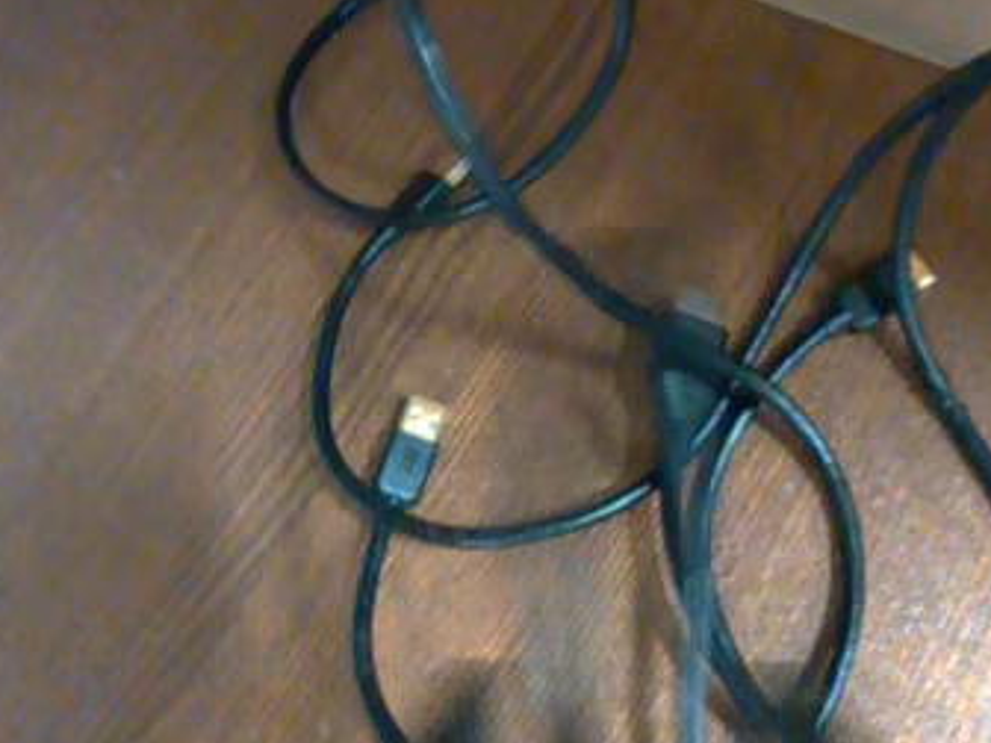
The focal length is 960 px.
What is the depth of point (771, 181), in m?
0.296
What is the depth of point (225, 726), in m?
0.272
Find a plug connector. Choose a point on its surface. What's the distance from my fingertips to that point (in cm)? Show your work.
Where the fingertips would meet: at (630, 728), depth ≈ 9.5 cm
Plug connector: at (420, 423), depth ≈ 28.9 cm
Forward = object depth - fingertip depth = 28.9 - 9.5 = 19.4 cm
Right of the fingertips ≈ -6.4 cm
Down from the fingertips ≈ -2.1 cm
Total distance = √(forward² + right² + down²) = √(19.4² + (-6.4)² + (-2.1)²) = 20.5 cm
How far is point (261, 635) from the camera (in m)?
0.279
